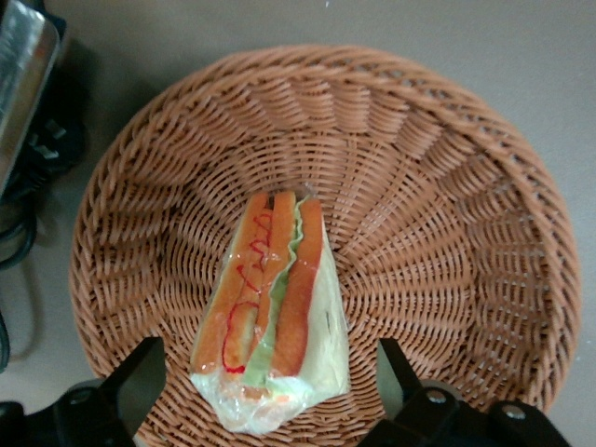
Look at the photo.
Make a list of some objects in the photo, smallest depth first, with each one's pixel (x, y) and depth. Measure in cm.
- wrapped hot dog sandwich: [271, 345], 13.9 cm
- brown wicker basket: [453, 241], 23.2 cm

